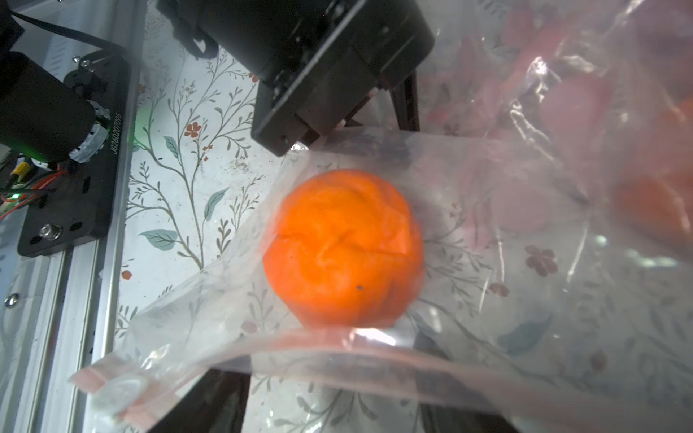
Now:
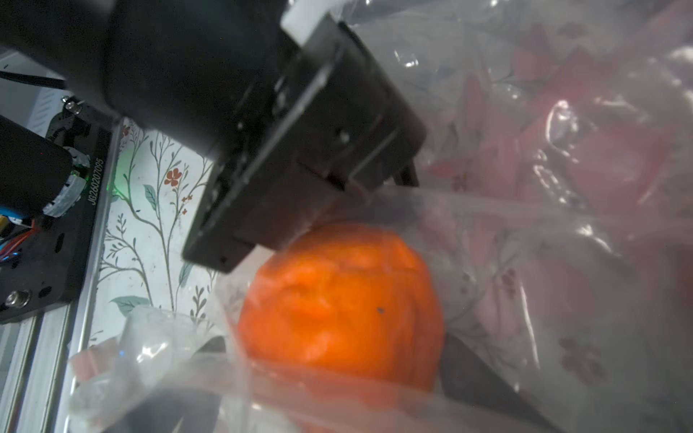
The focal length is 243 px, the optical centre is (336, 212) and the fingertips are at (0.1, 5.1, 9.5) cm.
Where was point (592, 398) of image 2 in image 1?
[546, 286]
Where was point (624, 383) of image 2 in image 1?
[570, 274]
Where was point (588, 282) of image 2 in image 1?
[548, 203]
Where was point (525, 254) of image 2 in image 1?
[500, 186]
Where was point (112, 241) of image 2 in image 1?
[136, 185]
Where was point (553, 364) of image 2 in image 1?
[519, 264]
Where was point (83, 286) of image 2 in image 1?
[111, 223]
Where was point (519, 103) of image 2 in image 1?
[502, 66]
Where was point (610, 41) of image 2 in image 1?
[572, 12]
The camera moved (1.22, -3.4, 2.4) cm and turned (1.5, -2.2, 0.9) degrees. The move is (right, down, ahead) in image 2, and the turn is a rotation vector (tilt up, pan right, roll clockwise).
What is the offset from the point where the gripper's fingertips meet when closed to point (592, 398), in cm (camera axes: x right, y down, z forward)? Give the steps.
Match in image 1: (546, 286)
Lens distortion: small
Without the rotation = (546, 286) rotated by (-1.5, 2.2, -0.9) degrees = (566, 292)
Shift in y = 292 - 398 = -106 px
Pixels from centre = 292 - 212 = 80 px
Depth = (focal length × move down - pixels from centre × move ahead) / shift = (243 × (-3.4) - 80 × 2.4) / (-106) = (-826.2 - 192) / (-106) = -1018.2 / (-106) = 9.6 cm
Right of the camera ≈ 10.2 cm
Down from the camera ≈ 6.9 cm
Offset = (right, down, depth) - fingertips = (10.2, 6.9, 9.6) - (0.1, 5.1, 9.5) = (10.1, 1.8, 0.1) cm
Between the fingers? no
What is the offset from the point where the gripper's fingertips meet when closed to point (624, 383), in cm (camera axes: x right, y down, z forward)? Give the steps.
Match in image 1: (570, 274)
Lens distortion: small
Without the rotation = (570, 274) rotated by (-1.5, 2.2, -0.9) degrees = (592, 279)
Shift in y = 279 - 383 = -104 px
Pixels from centre = 279 - 212 = 67 px
Depth = (focal length × move down - pixels from centre × move ahead) / shift = (243 × (-3.4) - 67 × 2.4) / (-104) = (-826.2 - 160.8) / (-104) = -987 / (-104) = 9.5 cm
Right of the camera ≈ 11.3 cm
Down from the camera ≈ 6.2 cm
Offset = (right, down, depth) - fingertips = (11.3, 6.2, 9.5) - (0.1, 5.1, 9.5) = (11.2, 1.1, 0.0) cm
Between the fingers? no
